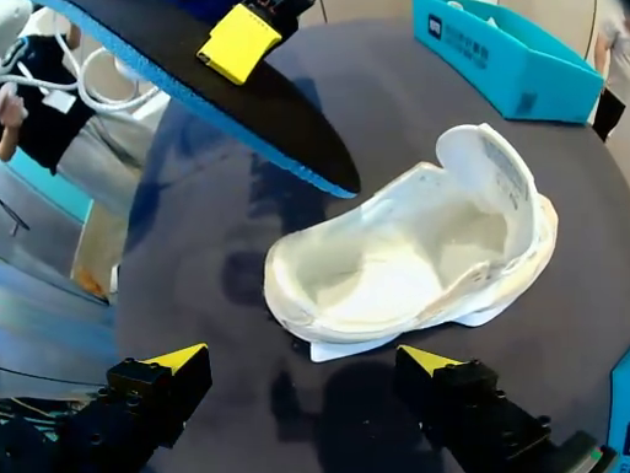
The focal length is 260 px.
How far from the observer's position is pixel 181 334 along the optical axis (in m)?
0.246

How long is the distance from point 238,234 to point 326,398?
0.200m

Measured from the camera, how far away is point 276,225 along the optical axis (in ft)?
0.939

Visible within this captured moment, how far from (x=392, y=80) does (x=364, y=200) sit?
0.275 metres

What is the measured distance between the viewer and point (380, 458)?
160 mm

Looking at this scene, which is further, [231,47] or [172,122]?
[172,122]

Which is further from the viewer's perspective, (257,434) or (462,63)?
(462,63)

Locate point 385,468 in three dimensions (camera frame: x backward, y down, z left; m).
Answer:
(-0.154, 0.203, -0.066)

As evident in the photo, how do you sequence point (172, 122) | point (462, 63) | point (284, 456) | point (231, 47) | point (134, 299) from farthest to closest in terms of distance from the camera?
1. point (172, 122)
2. point (462, 63)
3. point (134, 299)
4. point (284, 456)
5. point (231, 47)

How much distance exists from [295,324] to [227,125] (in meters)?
0.110

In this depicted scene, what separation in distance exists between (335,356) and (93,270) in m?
1.997

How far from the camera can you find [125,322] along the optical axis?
26.5cm

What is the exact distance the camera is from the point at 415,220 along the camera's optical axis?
18.6 cm

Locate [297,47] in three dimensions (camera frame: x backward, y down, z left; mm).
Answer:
(-524, -479, 37)

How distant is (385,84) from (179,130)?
0.395 metres

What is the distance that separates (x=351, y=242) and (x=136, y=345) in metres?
0.289

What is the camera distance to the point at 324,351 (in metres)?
0.204

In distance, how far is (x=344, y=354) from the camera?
205mm

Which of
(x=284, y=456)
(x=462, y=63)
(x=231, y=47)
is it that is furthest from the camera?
(x=462, y=63)

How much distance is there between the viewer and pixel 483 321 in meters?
0.192

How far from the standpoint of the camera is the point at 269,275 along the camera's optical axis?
131 millimetres

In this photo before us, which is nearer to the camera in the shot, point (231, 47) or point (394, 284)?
point (231, 47)

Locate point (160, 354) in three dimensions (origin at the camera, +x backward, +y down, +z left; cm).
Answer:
(-23.8, 13.5, 18.0)
